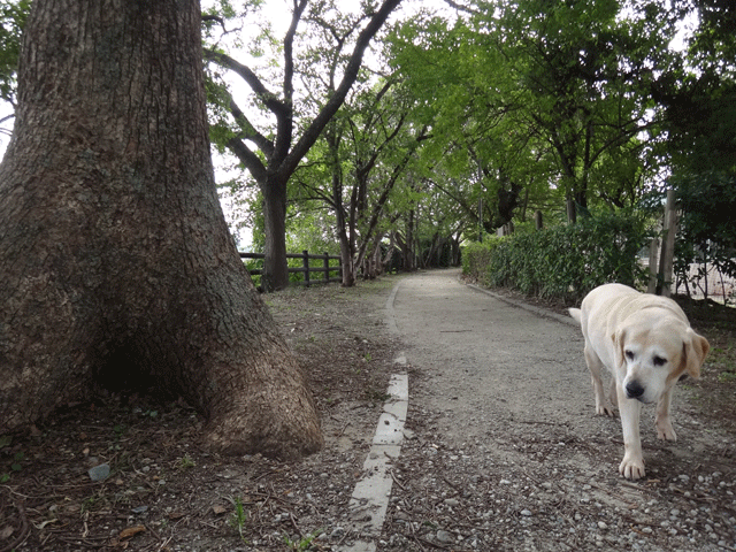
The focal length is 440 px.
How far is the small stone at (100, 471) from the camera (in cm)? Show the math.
Edge pixels: (89, 476), (110, 468)
True span ≈ 11.6 cm
Span in pixels = √((110 − 89)² + (476 − 468)²) = 22 px
Distance = focal length × true span / span in pixels = 440 × 11.6 / 22 = 232.0 cm
